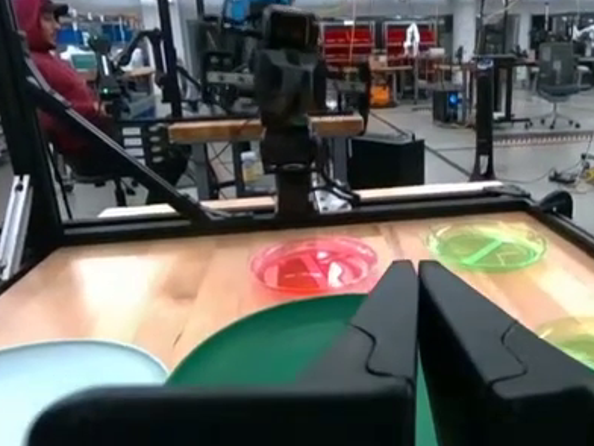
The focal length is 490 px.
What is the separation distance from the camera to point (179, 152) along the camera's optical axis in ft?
7.41

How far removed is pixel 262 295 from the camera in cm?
55.2

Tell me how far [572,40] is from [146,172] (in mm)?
5103

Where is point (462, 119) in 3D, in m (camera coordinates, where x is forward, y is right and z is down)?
(4.989, 1.745, -1.090)

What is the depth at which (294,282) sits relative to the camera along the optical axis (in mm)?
572

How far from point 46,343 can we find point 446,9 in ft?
16.80

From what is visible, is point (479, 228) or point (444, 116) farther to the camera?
point (444, 116)

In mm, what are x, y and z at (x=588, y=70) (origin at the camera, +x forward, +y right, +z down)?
(4801, 3077, -1612)

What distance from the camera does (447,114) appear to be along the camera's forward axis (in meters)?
5.01

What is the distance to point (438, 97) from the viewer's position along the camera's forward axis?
501.0 cm

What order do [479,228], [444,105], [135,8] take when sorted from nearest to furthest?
[479,228] → [135,8] → [444,105]

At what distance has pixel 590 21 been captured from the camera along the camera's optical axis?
4535mm

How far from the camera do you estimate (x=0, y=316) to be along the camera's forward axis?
22.12 inches

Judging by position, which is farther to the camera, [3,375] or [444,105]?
[444,105]

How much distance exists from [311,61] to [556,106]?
5258mm

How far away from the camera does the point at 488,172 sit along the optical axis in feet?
12.13

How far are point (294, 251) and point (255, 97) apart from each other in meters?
0.22

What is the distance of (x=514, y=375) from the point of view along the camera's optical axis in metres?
0.06

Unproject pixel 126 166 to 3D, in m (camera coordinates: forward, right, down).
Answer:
(0.728, -0.234, -0.080)

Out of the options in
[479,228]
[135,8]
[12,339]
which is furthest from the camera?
[135,8]

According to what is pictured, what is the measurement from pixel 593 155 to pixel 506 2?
71.11 inches

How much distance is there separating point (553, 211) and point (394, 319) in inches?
27.84

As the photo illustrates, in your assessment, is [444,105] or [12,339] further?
[444,105]
